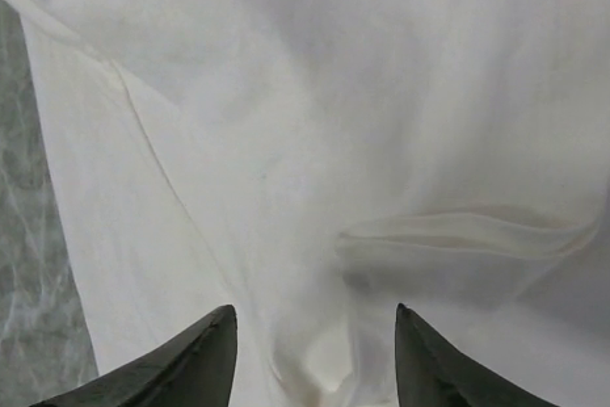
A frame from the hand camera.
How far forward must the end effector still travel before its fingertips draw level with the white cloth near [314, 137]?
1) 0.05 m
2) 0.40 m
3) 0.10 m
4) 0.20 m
1)
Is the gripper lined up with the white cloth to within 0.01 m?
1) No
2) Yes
1)
